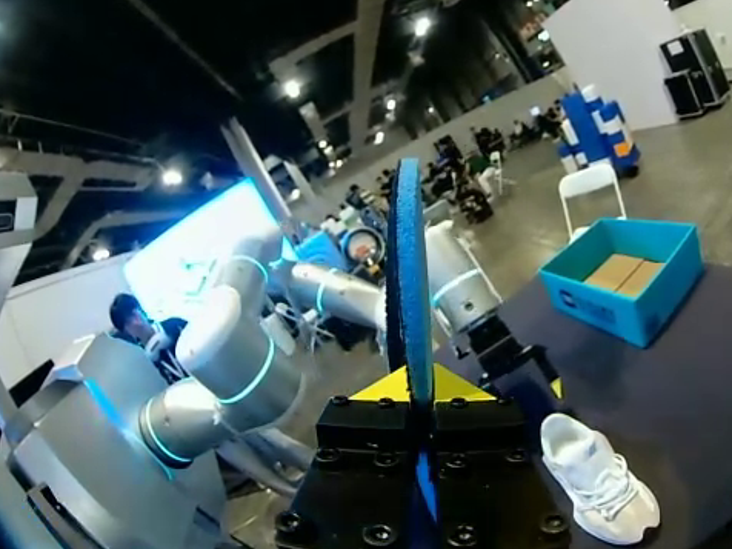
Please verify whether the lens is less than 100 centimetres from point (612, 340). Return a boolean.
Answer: True
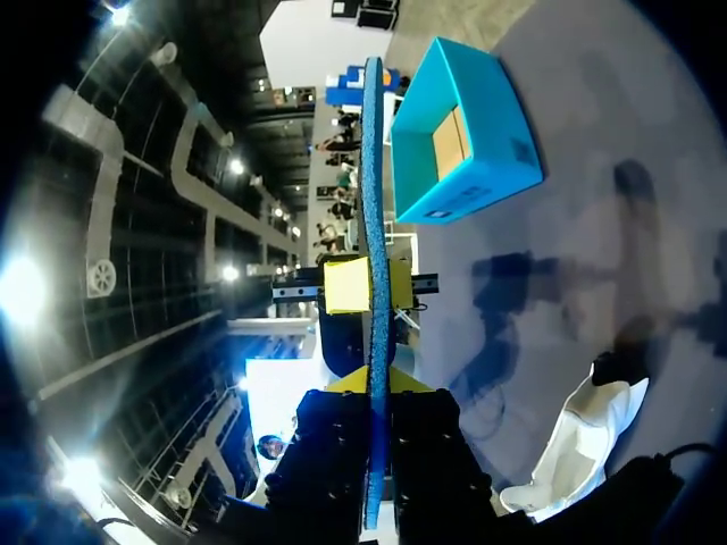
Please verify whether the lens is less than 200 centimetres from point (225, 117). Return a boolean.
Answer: False
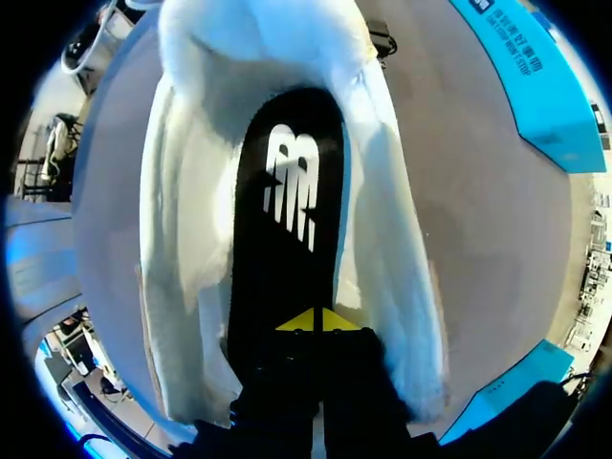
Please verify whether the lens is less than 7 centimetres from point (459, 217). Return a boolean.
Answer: False
